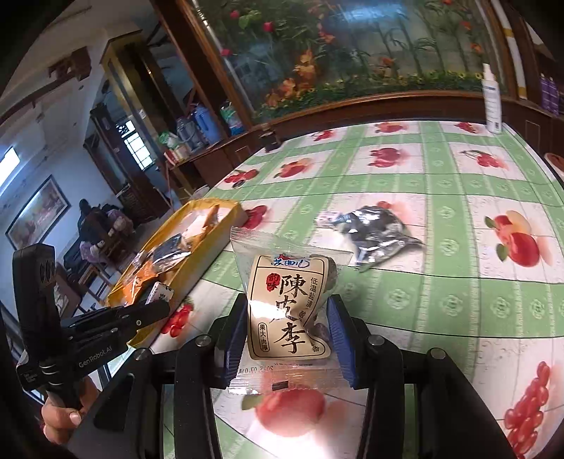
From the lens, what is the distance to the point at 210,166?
1622 mm

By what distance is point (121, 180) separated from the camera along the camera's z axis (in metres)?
3.54

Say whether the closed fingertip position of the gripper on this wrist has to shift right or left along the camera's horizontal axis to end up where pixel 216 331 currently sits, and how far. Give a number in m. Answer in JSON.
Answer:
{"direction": "left", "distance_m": 0.031}

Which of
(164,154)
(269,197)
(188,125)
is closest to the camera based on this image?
(269,197)

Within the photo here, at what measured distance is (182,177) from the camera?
79.68 inches

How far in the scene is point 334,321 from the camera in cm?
9.7

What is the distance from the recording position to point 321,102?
43.67 inches

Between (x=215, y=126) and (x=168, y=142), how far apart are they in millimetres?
608

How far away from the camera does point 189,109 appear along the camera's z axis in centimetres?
168.1

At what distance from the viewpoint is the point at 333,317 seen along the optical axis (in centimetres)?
9.8

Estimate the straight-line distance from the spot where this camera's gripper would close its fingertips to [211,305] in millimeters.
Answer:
165

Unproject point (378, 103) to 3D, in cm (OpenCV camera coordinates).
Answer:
(48.9, -75.2, 92.4)

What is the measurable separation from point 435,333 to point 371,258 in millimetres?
92

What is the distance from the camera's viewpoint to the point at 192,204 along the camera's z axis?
450 millimetres

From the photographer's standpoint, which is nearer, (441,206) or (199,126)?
(441,206)

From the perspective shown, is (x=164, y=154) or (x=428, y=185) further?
(x=164, y=154)

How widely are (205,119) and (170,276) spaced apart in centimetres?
162.1

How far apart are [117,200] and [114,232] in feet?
6.83

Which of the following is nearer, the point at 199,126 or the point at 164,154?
the point at 199,126

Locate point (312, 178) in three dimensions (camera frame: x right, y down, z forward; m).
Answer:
(0.046, -0.120, 0.393)

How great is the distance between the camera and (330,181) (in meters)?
0.36

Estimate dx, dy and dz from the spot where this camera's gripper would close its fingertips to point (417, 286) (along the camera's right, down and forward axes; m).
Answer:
(0.116, 0.002, 0.040)

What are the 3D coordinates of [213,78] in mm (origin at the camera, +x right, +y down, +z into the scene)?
(-595, -1309, 1286)

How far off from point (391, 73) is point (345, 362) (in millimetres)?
1341

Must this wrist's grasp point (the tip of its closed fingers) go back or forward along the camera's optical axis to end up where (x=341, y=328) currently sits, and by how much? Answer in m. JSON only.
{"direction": "back", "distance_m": 0.045}

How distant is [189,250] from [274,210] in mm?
154

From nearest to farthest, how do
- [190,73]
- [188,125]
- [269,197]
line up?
1. [269,197]
2. [190,73]
3. [188,125]
